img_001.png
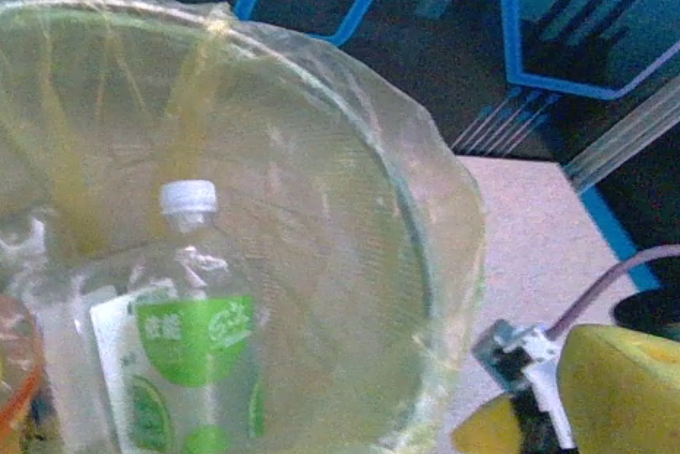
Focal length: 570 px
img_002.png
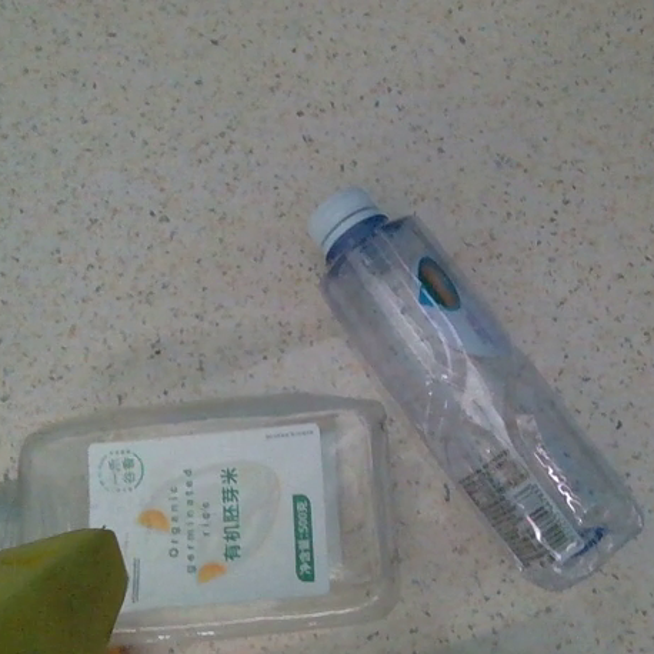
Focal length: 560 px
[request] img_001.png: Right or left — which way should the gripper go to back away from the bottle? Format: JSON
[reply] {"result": "right"}
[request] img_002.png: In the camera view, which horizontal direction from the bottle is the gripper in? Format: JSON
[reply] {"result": "left"}
